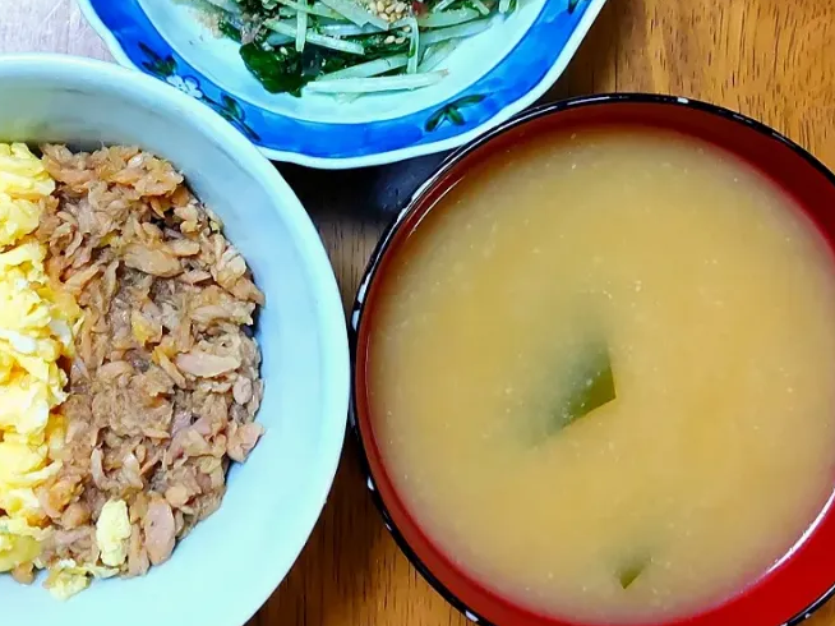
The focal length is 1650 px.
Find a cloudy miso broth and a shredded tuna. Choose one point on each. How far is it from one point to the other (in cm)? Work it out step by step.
Cloudy miso broth: pixel (616, 374), depth ≈ 35.6 cm
Shredded tuna: pixel (146, 357), depth ≈ 34.9 cm
Offset in the image plane ≈ 10.1 cm
Depth offset = 35.6 - 34.9 = 0.7 cm
Straight-line distance = sqrt(offset in the image plane^2 + depth offset^2) = sqrt(10.1^2 + 0.7^2) = 10.1 cm
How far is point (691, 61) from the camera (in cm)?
39.2
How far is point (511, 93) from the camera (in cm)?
36.0
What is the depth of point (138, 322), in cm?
34.7
